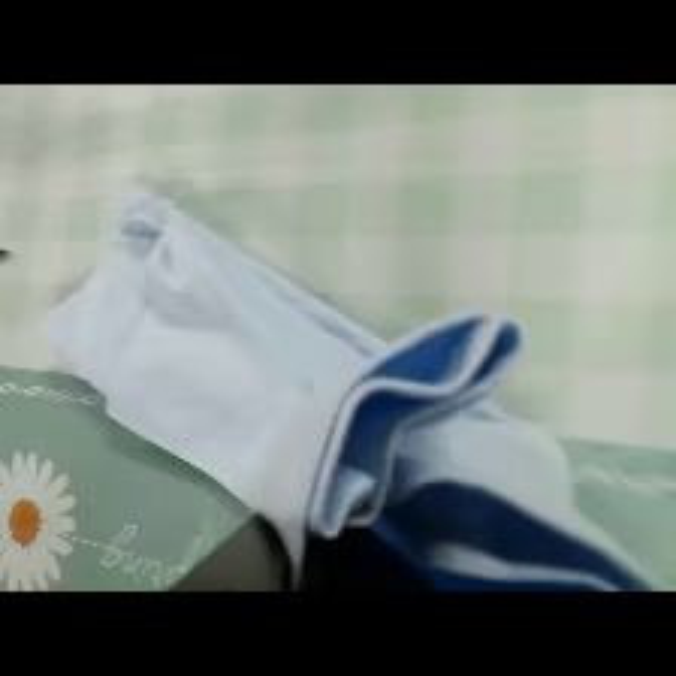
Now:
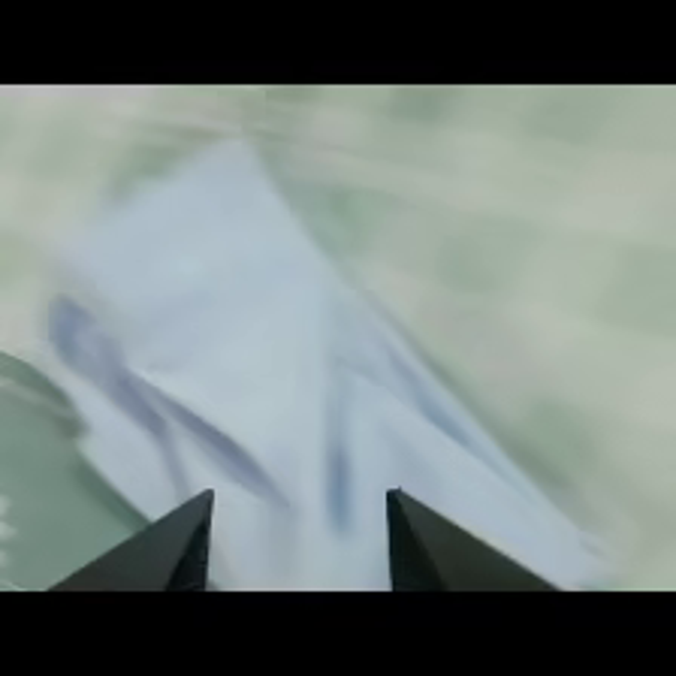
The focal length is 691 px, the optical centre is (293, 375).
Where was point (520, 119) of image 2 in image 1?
[359, 122]
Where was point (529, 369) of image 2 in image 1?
[388, 278]
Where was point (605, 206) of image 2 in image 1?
[416, 163]
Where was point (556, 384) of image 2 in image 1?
[406, 283]
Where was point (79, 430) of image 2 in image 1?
[95, 403]
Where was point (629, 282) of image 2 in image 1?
[437, 206]
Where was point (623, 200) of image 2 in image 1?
[425, 157]
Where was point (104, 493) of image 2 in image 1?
[117, 444]
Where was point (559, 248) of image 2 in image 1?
[394, 196]
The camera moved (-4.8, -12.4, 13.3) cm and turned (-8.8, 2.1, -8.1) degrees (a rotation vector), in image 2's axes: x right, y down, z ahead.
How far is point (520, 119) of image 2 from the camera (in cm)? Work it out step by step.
In image 1: (359, 122)
Lens distortion: small
Without the rotation = (359, 122) rotated by (8.8, -2.1, 8.1) degrees = (382, 6)
Parallax in x = 382 − 520 = -138 px
Pixels from centre = 382 − 293 = 89 px
Depth = (focal length × move right − pixels from centre × move ahead) / parallax = (691 × (-4.8) − 89 × 13.3) / (-138) = (-3316.8 − 1183.7) / (-138) = -4500.5 / (-138) = 32.6 cm
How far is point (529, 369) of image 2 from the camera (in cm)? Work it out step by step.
In image 1: (388, 278)
Lens distortion: small
Without the rotation = (388, 278) rotated by (8.8, -2.1, 8.1) degrees = (386, 181)
Parallax in y = 181 − 369 = -188 px
Pixels from centre = 181 − 375 = -194 px
Depth = (focal length × move down − pixels from centre × move ahead) / parallax = (691 × (-12.4) − (-194) × 13.3) / (-188) = (-8568.4 − (-2580.2)) / (-188) = -5988.2 / (-188) = 31.9 cm
